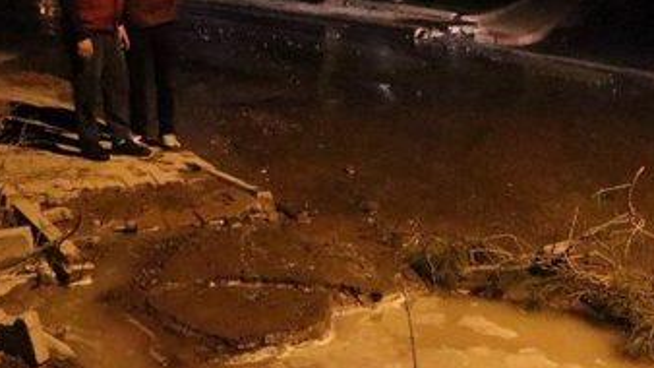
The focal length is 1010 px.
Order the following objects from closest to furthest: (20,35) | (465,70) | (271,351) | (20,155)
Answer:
(271,351), (20,155), (465,70), (20,35)

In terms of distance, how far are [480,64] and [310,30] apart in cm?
489

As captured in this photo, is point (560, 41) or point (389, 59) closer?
point (389, 59)

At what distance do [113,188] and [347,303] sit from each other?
2143mm

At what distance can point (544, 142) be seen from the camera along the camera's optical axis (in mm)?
9520

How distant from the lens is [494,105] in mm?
11427

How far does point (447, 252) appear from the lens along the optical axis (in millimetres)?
5849

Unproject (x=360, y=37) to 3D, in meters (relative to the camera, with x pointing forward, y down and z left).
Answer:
(17.84, -2.58, -0.60)

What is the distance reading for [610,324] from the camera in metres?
5.26

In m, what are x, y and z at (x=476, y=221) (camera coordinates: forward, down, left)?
(7.01, 0.26, -1.03)

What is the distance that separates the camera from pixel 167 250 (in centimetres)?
598

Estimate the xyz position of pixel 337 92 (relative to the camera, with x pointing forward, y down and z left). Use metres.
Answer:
(11.91, -1.08, -0.12)

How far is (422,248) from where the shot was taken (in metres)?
6.00

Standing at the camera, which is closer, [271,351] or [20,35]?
[271,351]

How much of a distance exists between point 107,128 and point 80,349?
12.5 feet

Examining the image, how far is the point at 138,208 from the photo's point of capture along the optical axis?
21.6 ft

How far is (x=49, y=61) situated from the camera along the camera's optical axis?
546 inches

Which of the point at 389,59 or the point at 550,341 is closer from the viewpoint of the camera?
the point at 550,341

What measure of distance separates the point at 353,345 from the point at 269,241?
4.35 feet

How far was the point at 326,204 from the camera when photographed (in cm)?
729

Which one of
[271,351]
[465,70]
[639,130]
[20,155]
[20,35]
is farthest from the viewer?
[20,35]

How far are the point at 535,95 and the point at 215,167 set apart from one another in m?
5.34

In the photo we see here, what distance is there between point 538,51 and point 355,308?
1228 cm
